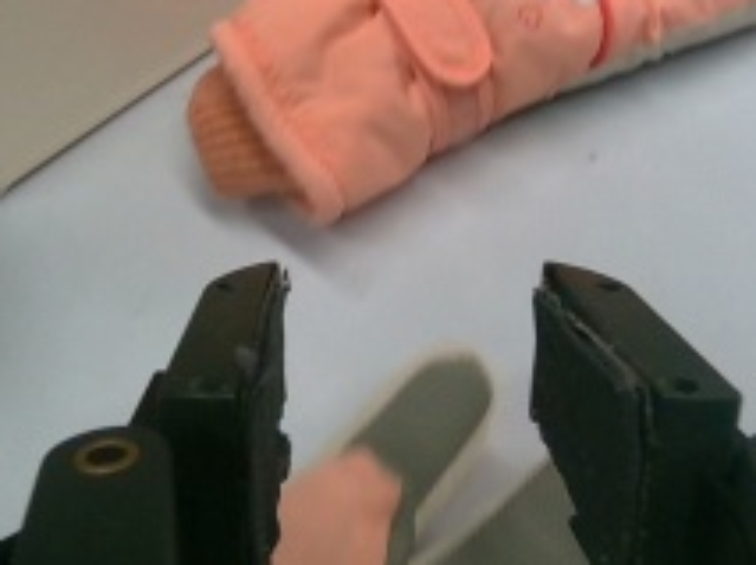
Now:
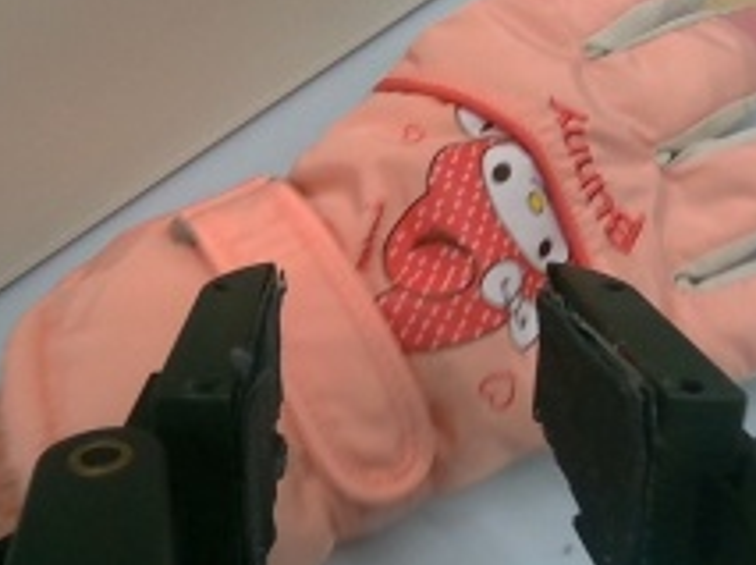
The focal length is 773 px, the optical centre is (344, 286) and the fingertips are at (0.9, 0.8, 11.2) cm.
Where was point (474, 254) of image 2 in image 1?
out of view
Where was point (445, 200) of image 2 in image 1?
out of view
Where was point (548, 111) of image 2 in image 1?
out of view
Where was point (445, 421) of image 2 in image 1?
[497, 41]
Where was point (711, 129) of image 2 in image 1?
out of view
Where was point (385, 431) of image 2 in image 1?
[460, 41]
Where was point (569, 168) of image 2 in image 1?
out of view
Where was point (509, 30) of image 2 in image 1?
out of view
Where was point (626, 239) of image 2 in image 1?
out of view
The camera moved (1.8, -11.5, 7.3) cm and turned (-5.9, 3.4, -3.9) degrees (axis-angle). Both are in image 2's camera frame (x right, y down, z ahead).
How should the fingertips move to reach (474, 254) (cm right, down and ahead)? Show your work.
Same point in image 1: out of view, so can't triangulate
Depth by eye ≈ 14.3 cm
Right of the camera = (x − centre x) × depth / focal length = (474 − 344) × 14.3 / 773 = 2.4 cm
Down from the camera = (y − centre y) × depth / focal length = (254 − 286) × 14.3 / 773 = -0.6 cm
From the fingertips = (right, down, depth) − fingertips = (2.4, -0.6, 14.3) − (0.9, 0.8, 11.2) = (1.5, -1.4, 3.1) cm
Is that point where the fingertips would close? no
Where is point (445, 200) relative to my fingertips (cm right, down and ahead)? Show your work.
Same point in image 1: out of view, so can't triangulate
Depth by eye ≈ 14.4 cm
Right of the camera = (x − centre x) × depth / focal length = (445 − 344) × 14.4 / 773 = 1.9 cm
Down from the camera = (y − centre y) × depth / focal length = (200 − 286) × 14.4 / 773 = -1.6 cm
From the fingertips = (right, down, depth) − fingertips = (1.9, -1.6, 14.4) − (0.9, 0.8, 11.2) = (1.0, -2.4, 3.2) cm
Is that point where the fingertips would close? no
